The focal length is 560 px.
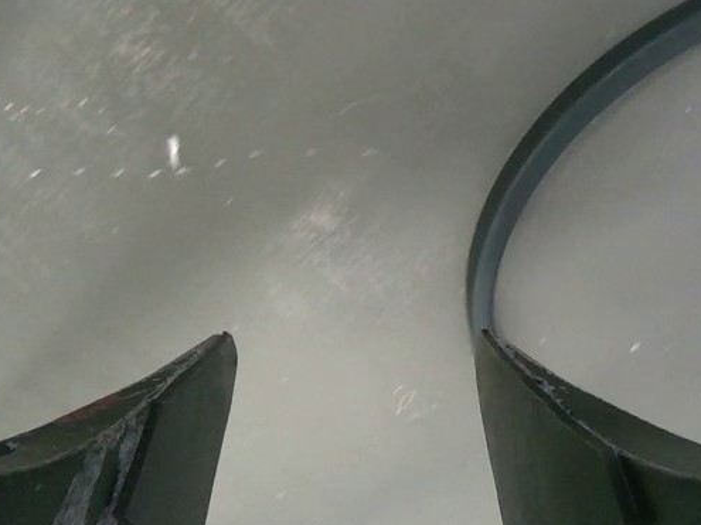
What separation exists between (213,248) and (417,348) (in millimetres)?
82

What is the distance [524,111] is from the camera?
15.6 centimetres

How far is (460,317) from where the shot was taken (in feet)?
0.642

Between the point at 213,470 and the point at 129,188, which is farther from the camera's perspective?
the point at 129,188

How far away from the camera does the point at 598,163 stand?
0.161 meters

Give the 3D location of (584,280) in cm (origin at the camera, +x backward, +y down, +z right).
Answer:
(-18.2, 0.6, 7.8)

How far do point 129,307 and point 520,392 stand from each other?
0.155 meters

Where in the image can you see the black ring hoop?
(485, 248)

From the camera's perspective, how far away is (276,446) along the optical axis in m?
0.242

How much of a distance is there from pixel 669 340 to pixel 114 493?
185mm

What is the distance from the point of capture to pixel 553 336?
0.195 meters

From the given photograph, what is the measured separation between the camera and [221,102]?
0.165 m

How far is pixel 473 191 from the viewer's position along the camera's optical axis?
17.0 cm

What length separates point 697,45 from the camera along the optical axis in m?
0.141

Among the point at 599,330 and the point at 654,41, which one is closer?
the point at 654,41

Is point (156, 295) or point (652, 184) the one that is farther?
point (156, 295)

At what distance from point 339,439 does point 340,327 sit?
0.061 meters

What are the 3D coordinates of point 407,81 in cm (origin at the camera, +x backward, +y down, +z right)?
(-15.6, -5.1, 1.6)
